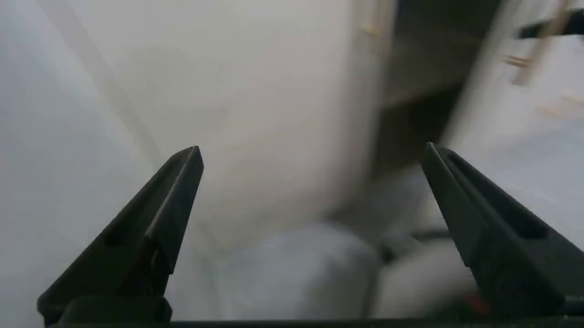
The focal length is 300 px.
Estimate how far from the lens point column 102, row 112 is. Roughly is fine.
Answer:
32 cm
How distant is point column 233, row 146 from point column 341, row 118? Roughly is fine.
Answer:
20 cm
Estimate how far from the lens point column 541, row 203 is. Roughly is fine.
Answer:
87 cm
